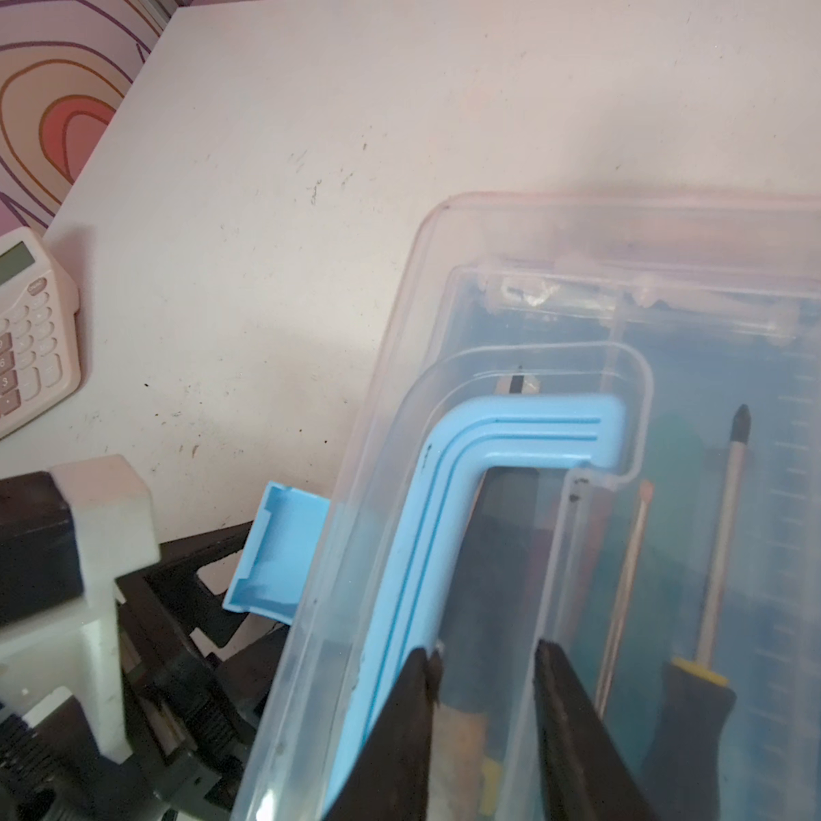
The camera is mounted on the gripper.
What planar nudge makes the fingers point straight at the blue handle near x=486, y=455? (in mm)
5 millimeters right; 13 millimeters up.
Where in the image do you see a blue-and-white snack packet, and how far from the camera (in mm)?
Not visible.
